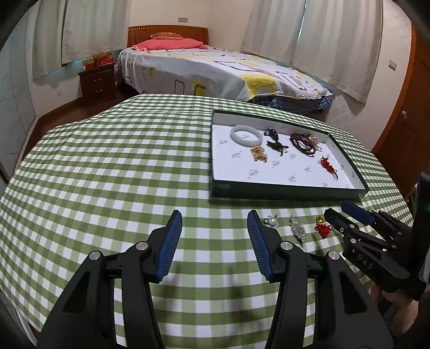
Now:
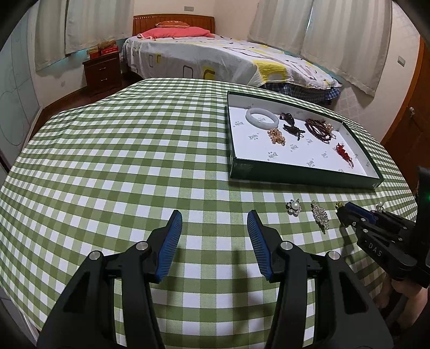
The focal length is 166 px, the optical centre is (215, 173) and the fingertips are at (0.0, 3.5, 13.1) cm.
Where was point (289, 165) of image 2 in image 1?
[265, 184]
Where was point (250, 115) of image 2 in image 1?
[234, 133]
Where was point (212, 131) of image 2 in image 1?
[196, 151]
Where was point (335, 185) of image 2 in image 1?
[316, 199]
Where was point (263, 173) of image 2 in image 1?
[242, 191]
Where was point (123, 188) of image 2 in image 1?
[115, 205]
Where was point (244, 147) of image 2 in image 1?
[224, 167]
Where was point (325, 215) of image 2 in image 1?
[302, 229]
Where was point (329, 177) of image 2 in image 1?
[310, 192]
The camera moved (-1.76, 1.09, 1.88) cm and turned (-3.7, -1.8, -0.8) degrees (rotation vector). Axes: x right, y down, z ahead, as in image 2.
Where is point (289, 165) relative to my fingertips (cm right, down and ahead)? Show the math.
Same point in image 1: (265, 184)
Lens distortion: too large to triangulate
Estimated depth ≈ 18.4 cm
Right of the camera ≈ 8.8 cm
Down from the camera ≈ -0.9 cm
Offset = (right, down, depth) - fingertips = (8.8, -0.9, 18.4) - (0.0, 3.5, 13.1) = (8.8, -4.4, 5.3) cm
Between the fingers? no
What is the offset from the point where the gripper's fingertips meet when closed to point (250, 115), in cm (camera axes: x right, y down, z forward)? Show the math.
Same point in image 1: (234, 133)
Lens distortion: too large to triangulate
Estimated depth ≈ 30.0 cm
Right of the camera ≈ 6.7 cm
Down from the camera ≈ -11.1 cm
Offset = (right, down, depth) - fingertips = (6.7, -11.1, 30.0) - (0.0, 3.5, 13.1) = (6.7, -14.6, 16.9) cm
Between the fingers? no
